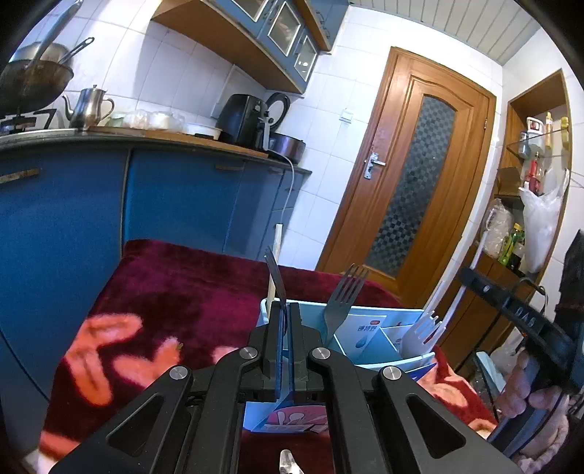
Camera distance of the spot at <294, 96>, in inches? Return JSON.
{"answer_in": 52.6}
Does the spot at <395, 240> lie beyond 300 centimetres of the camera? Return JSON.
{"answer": false}
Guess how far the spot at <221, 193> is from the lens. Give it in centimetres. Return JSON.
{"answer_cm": 71.4}
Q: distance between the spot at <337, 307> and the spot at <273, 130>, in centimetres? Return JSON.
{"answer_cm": 150.9}
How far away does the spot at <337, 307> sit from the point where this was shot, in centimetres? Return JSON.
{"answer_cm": 17.4}
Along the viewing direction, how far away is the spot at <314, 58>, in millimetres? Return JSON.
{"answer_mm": 1148}
